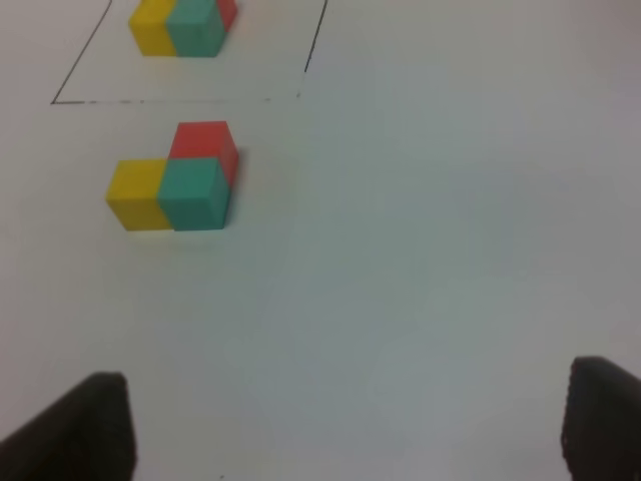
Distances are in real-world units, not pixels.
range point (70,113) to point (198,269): 25.4 centimeters.
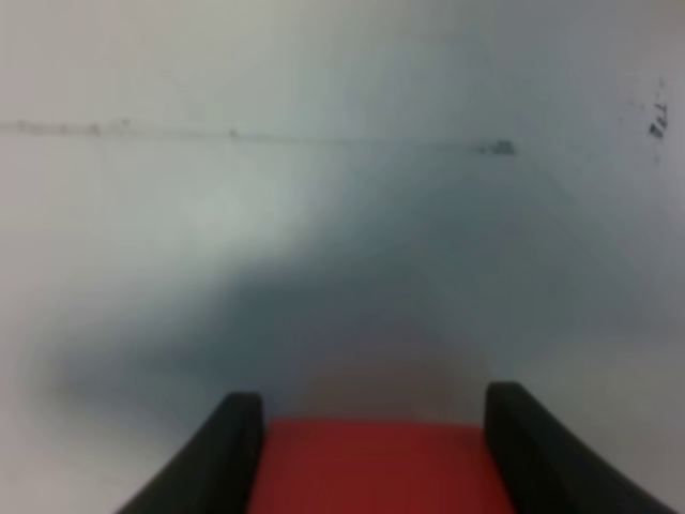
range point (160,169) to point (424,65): 5.4 centimeters.
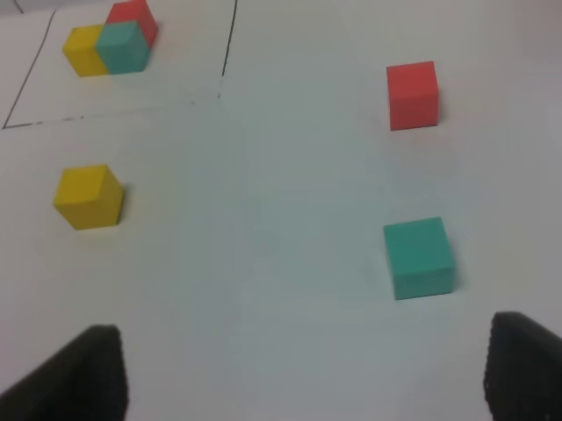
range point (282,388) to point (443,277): 13.3 centimeters.
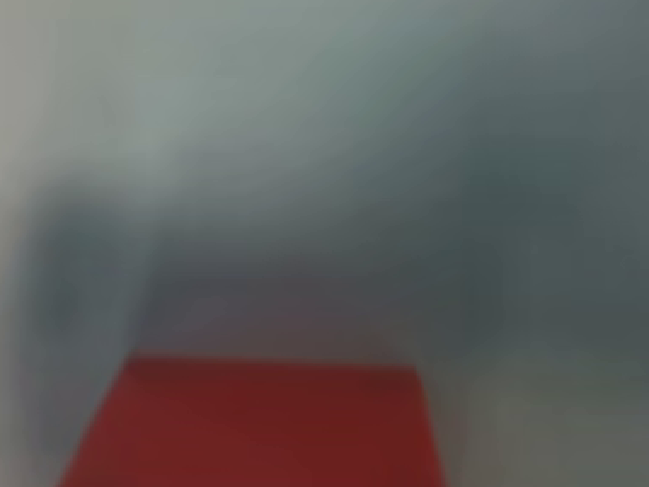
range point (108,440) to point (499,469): 5.8 centimeters.
